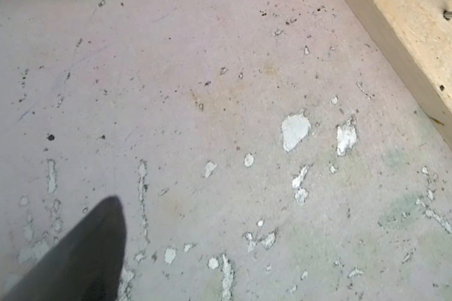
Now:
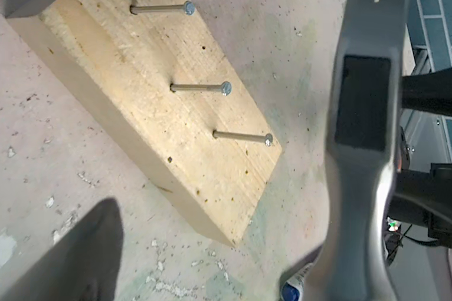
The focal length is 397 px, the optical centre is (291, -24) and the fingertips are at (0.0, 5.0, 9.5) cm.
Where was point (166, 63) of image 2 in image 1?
out of view
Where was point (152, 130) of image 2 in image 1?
[424, 53]
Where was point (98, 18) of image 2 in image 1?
out of view
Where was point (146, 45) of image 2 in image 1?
out of view
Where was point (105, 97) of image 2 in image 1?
[380, 13]
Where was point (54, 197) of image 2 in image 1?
[338, 97]
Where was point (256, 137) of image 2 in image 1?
out of view
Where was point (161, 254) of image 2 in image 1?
[432, 183]
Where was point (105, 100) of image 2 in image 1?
[380, 16]
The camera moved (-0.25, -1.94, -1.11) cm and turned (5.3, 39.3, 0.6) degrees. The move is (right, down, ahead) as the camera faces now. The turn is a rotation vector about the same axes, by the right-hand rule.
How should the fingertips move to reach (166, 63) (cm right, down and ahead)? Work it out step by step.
Match in image 1: out of view, so can't triangulate
Estimated depth ≈ 24.5 cm
Right of the camera ≈ -7.7 cm
Down from the camera ≈ 5.0 cm
Offset = (right, down, depth) - fingertips = (-7.7, 5.0, 24.5) - (0.0, 5.0, 9.5) = (-7.7, 0.0, 15.0) cm
If I closed now, would that point be between the fingertips? no
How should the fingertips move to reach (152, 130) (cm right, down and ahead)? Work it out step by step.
Match in image 1: (424, 53)
Lens distortion: small, but non-square pixels can throw off triangulation
Estimated depth ≈ 23.3 cm
Right of the camera ≈ -8.1 cm
Down from the camera ≈ 8.4 cm
Offset = (right, down, depth) - fingertips = (-8.1, 8.4, 23.3) - (0.0, 5.0, 9.5) = (-8.1, 3.4, 13.8) cm
If I closed now, would that point be between the fingertips? no
